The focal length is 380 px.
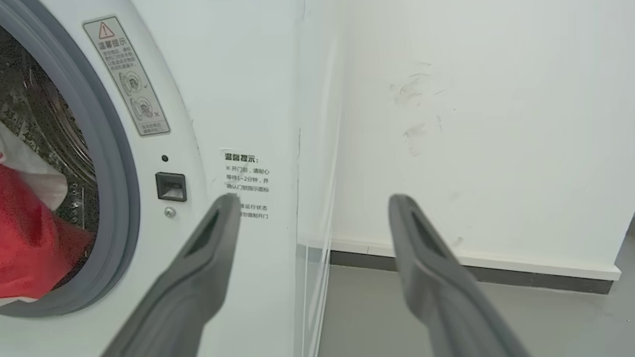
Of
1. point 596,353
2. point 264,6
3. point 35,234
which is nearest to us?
point 264,6

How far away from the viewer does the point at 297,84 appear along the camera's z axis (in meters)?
0.225

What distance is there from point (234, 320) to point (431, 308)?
25.7 centimetres

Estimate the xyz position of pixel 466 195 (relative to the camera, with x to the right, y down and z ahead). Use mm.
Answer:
(344, 38, 881)

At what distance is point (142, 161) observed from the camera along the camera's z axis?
0.281 metres

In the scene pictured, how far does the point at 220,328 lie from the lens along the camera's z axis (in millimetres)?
311

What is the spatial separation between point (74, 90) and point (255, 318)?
0.217m

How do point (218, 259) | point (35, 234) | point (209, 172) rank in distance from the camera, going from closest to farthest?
point (218, 259), point (209, 172), point (35, 234)

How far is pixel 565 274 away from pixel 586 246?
0.082 metres

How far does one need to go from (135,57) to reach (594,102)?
86.6 centimetres

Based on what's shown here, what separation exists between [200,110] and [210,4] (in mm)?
62

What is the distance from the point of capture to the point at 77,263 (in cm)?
33.7

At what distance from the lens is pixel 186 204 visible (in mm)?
289

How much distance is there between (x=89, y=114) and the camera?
268 millimetres

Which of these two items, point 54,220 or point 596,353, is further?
point 596,353

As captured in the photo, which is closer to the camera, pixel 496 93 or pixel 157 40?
pixel 157 40

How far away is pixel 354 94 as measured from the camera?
0.825 m

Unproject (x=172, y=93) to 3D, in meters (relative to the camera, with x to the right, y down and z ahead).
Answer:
(-0.098, -0.058, 0.255)

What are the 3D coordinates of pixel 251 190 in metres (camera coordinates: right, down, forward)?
(-0.045, 0.008, 0.255)

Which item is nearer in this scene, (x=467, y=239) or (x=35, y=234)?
(x=35, y=234)

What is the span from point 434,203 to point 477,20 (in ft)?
1.315

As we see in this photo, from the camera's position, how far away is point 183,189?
282 mm

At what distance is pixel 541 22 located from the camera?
732 mm
